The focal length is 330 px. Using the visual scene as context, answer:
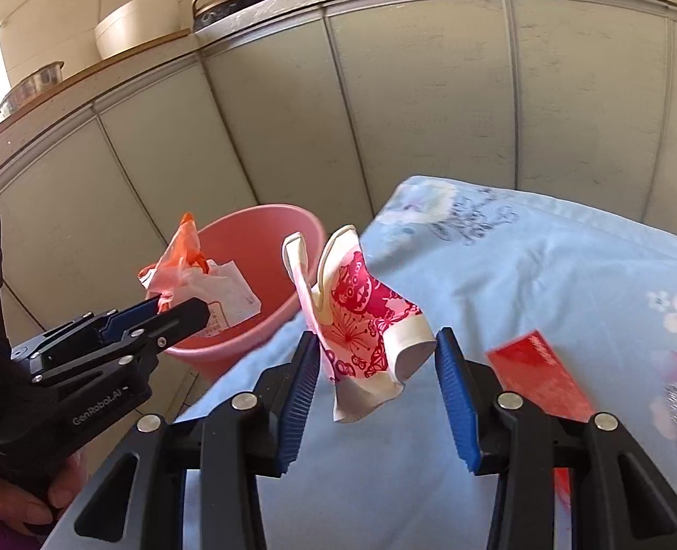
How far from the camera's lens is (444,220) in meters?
0.303

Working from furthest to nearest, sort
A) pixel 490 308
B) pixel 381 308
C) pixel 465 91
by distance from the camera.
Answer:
pixel 465 91 > pixel 490 308 > pixel 381 308

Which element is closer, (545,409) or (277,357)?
(545,409)

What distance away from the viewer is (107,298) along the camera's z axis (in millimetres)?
585

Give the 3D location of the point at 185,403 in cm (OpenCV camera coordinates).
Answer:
(-42.3, 35.1, 79.5)

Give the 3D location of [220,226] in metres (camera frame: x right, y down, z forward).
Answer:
(-0.158, -0.062, 0.423)

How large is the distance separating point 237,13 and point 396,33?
1.304 ft

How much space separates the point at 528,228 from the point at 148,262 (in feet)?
2.445

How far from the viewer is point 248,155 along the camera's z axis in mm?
929

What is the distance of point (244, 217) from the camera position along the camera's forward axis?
1.387ft

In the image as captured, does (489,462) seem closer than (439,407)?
Yes

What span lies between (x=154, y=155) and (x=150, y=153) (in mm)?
13

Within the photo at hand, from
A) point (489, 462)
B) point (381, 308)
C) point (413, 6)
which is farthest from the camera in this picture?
point (413, 6)

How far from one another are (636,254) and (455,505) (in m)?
0.249

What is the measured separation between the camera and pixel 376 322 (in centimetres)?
12.8

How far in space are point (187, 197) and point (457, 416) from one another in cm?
84.7

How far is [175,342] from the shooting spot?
16.2 centimetres

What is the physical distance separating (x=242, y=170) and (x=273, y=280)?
0.626m

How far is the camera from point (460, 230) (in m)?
0.295

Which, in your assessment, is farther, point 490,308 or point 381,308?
point 490,308

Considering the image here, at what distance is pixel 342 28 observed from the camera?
586 millimetres

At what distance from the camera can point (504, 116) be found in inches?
24.07

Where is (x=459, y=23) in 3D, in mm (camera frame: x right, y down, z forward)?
(231, -507, 497)
